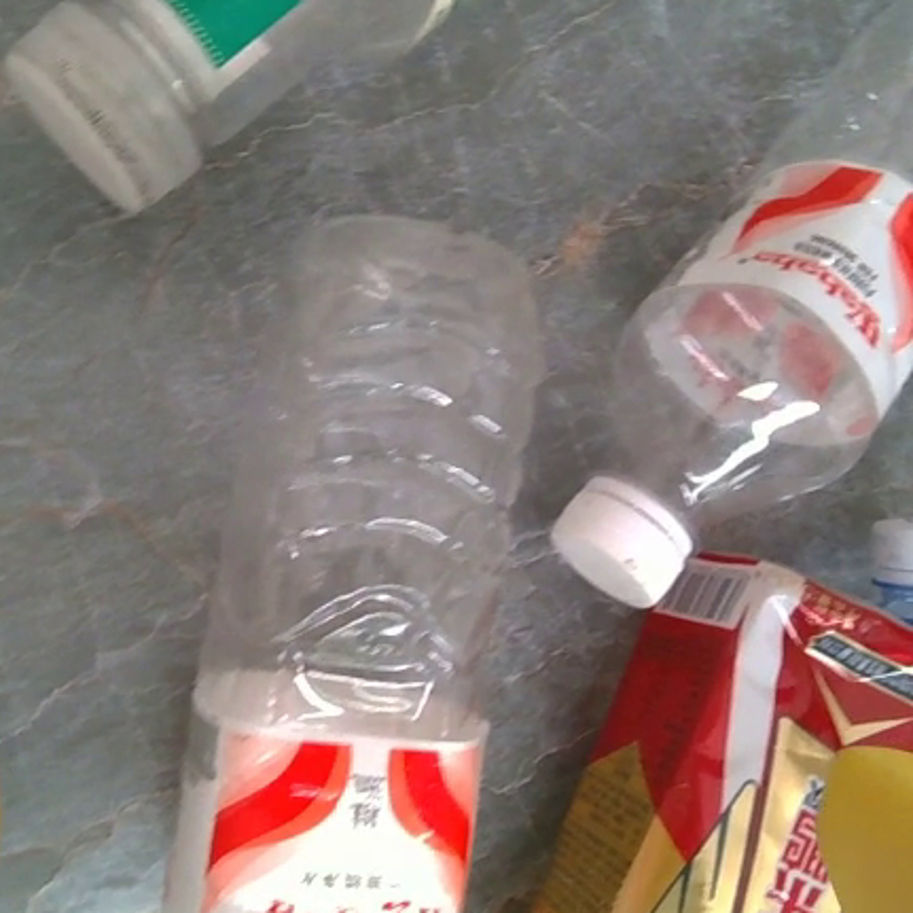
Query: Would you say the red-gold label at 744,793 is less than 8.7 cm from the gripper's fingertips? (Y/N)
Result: N
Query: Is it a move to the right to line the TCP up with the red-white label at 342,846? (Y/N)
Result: N
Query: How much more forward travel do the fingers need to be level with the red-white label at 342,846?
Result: About 4.5 cm
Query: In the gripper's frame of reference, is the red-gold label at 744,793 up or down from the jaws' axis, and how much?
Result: 8.1 cm down
